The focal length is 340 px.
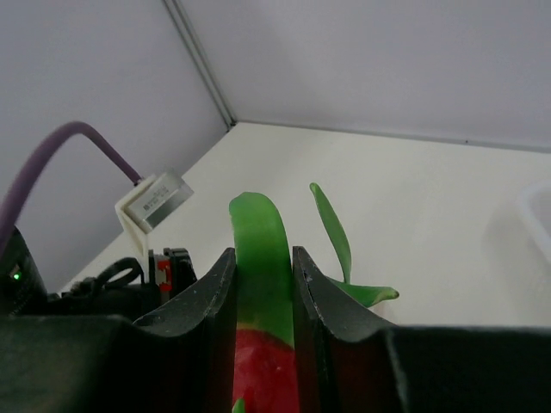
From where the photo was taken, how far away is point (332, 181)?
2.035 feet

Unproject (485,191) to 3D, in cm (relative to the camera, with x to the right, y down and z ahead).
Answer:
(30.8, -2.6, 49.1)

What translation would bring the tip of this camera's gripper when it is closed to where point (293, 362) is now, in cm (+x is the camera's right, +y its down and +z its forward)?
(1.1, 4.1, -1.6)

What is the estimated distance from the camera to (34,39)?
0.614 m

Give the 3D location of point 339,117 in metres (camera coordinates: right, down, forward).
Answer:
(0.140, -0.200, 0.734)

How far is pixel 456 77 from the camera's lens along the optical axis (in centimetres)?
52.4

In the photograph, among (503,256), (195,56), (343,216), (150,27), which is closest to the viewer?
(503,256)

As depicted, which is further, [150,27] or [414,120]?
[150,27]

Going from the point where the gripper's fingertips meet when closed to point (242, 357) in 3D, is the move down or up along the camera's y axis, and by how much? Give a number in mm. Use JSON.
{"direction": "down", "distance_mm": 39}

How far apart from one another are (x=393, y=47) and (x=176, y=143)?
1.864 ft

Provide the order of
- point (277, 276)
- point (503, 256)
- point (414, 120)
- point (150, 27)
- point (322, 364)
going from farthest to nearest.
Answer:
point (150, 27) → point (414, 120) → point (503, 256) → point (277, 276) → point (322, 364)

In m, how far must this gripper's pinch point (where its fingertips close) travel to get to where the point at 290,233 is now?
0.416

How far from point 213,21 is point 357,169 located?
0.473m

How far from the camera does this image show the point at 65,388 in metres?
0.030

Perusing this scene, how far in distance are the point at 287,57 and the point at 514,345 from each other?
0.746m

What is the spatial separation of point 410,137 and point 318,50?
0.244m

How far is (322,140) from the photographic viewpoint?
2.390 feet

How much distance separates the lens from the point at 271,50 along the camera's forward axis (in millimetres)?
714

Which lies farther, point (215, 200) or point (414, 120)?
point (215, 200)

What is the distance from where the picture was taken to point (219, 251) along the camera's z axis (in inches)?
23.30

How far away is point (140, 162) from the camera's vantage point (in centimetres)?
82.0

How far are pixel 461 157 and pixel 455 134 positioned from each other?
0.204 feet

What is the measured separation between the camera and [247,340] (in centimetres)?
13.2

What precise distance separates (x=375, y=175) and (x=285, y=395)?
0.507 meters

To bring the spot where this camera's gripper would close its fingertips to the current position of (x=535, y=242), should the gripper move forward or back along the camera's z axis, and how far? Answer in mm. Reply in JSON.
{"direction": "forward", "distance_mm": 161}

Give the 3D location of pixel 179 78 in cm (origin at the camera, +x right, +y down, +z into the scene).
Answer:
(-24.2, -32.9, 84.5)
